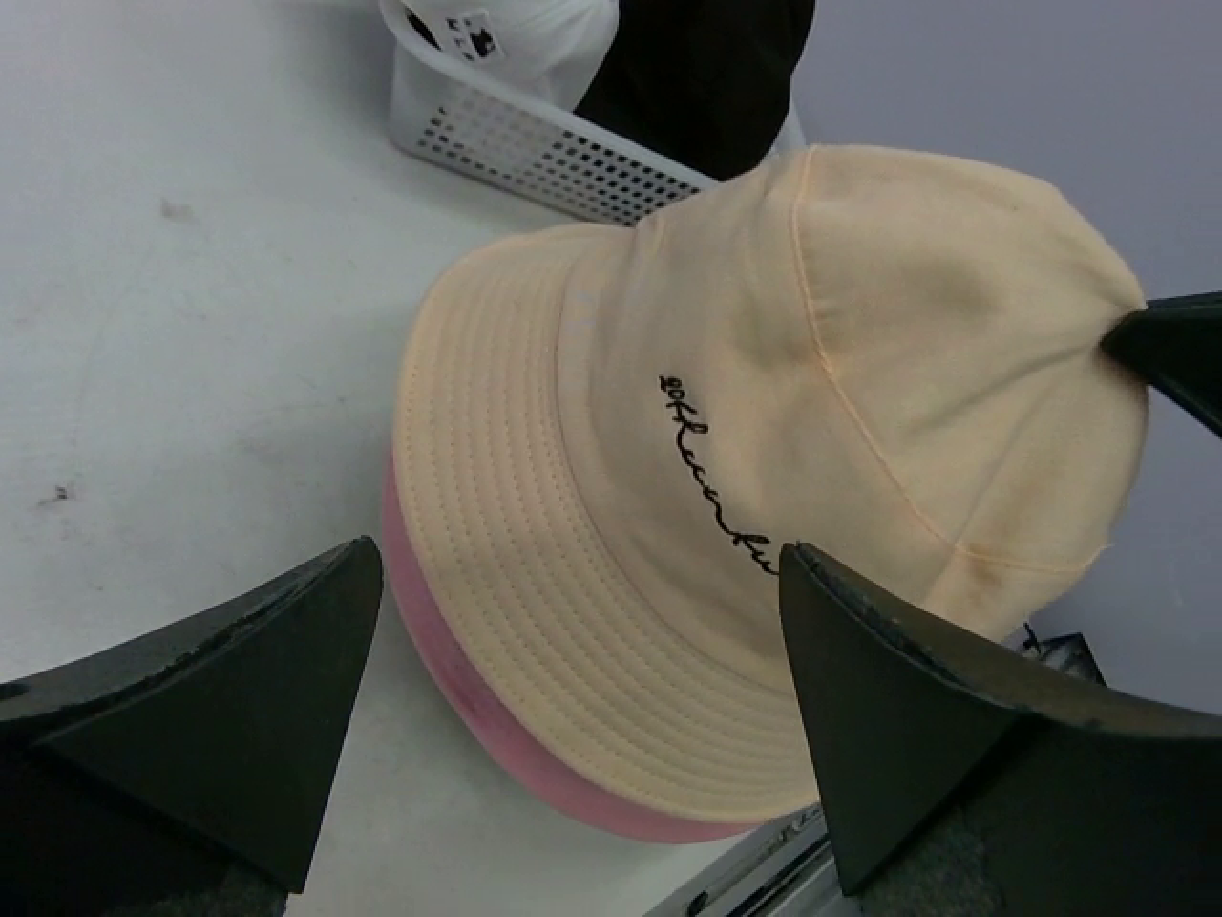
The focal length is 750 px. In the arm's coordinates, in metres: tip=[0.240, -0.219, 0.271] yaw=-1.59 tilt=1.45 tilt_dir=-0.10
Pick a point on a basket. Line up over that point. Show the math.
Basket: at (455, 119)
Spot straight below the gripper: (290, 748)
Offset right in the image ≈ 0.003 m
Offset up in the image ≈ 0.368 m
Image right, in the arm's axes = (cos(yaw), sin(yaw)) = (cos(-1.59), sin(-1.59)) = (-0.019, -1.000)
Image up, in the arm's axes = (-sin(yaw), cos(yaw)) = (1.000, -0.019)
Move = offset right × image right + offset up × image up = 0.003 × (-0.019, -1.000) + 0.368 × (1.000, -0.019) = (0.368, -0.010) m
New position = tip + move = (0.240, -0.219) + (0.368, -0.010) = (0.608, -0.229) m
Distance to move = √(0.368² + (-0.010)²) = 0.368 m
Lined up to begin with (within 0.02 m)? 0.368 ≥ 0.02, so no
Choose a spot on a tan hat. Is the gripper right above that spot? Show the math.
Tan hat: at (837, 352)
Spot straight below the gripper: (290, 748)
Offset right in the image ≈ 0.064 m
Offset up in the image ≈ 0.065 m
Image right, in the arm's axes = (cos(yaw), sin(yaw)) = (cos(-1.59), sin(-1.59)) = (-0.019, -1.000)
Image up, in the arm's axes = (-sin(yaw), cos(yaw)) = (1.000, -0.019)
Move = offset right × image right + offset up × image up = 0.064 × (-0.019, -1.000) + 0.065 × (1.000, -0.019) = (0.064, -0.065) m
New position = tip + move = (0.240, -0.219) + (0.064, -0.065) = (0.304, -0.284) m
Distance to move = √(0.064² + (-0.065)²) = 0.091 m
Lined up (within 0.02 m)? 0.091 ≥ 0.02, so no
